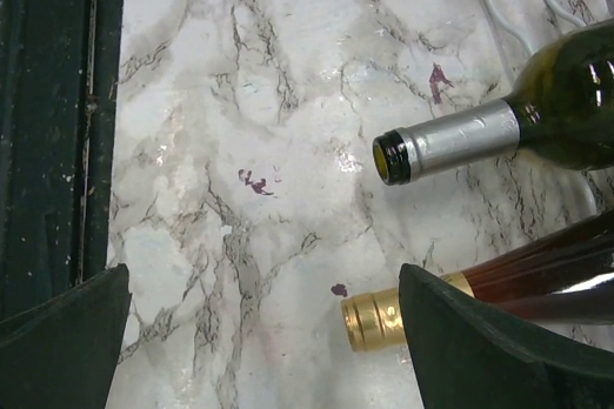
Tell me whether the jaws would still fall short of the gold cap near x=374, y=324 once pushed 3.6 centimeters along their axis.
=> No.
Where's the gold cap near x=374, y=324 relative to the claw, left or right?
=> right
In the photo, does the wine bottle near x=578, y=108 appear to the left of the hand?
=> No.
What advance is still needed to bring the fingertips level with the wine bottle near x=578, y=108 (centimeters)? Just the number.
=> 10.2
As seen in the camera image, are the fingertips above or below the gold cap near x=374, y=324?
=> Above.
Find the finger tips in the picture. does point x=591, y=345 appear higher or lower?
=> Lower.
